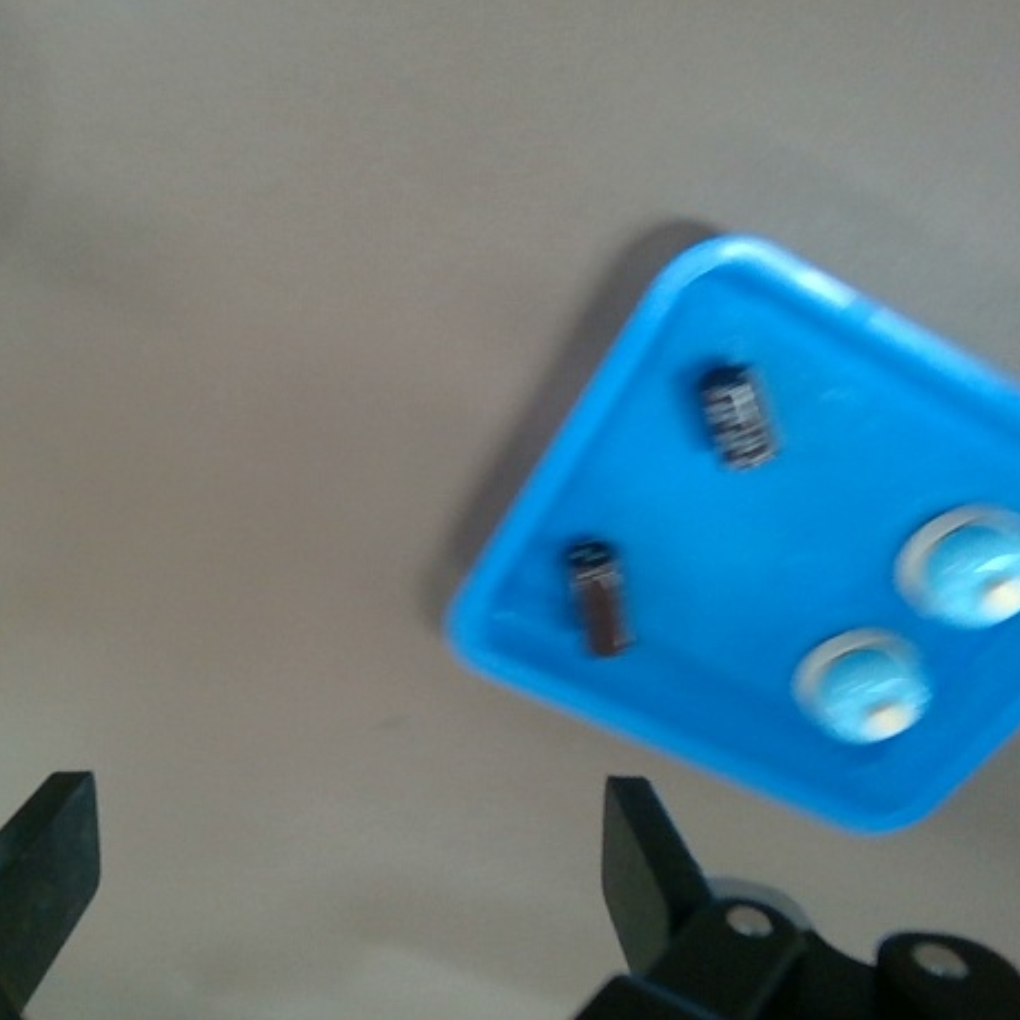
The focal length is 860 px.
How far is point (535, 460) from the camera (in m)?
0.46
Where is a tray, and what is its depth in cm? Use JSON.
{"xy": [553, 539], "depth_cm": 47.9}
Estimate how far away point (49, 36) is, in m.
0.38
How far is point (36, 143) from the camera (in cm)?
39.7
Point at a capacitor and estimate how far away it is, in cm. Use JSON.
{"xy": [595, 595], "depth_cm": 46.1}
